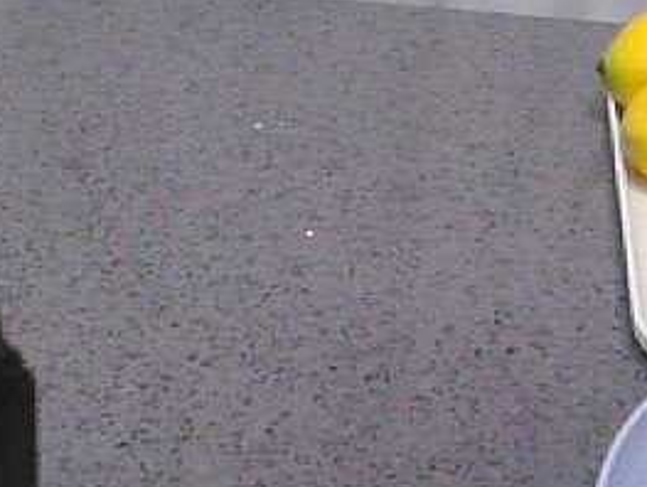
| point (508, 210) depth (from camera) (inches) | 22 |
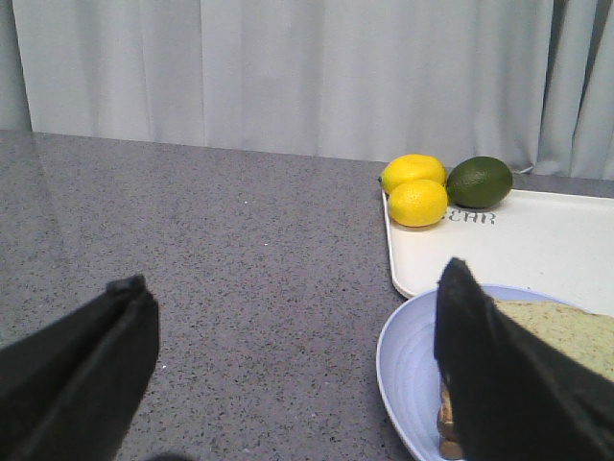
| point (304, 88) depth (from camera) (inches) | 28 |
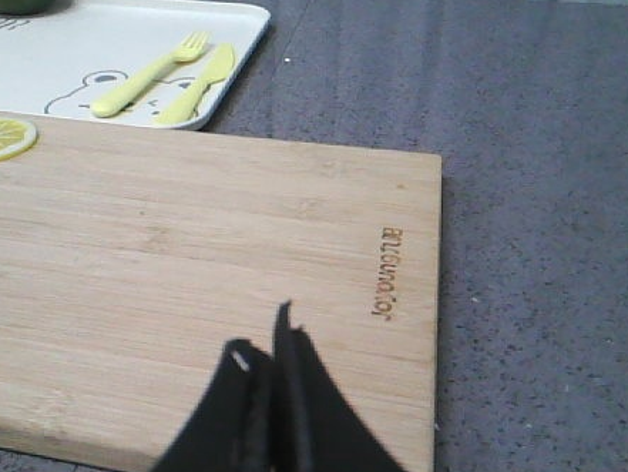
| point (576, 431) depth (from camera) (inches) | 12 |
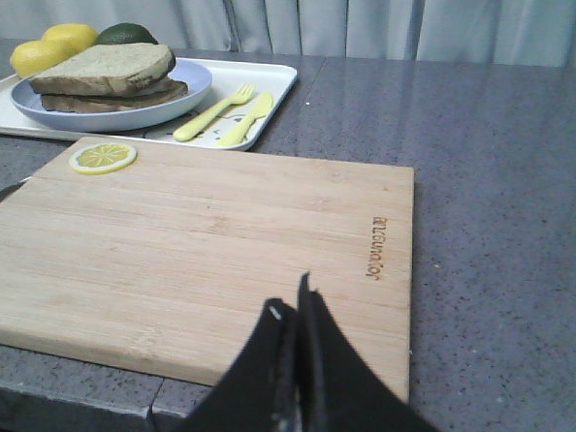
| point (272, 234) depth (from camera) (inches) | 14 |
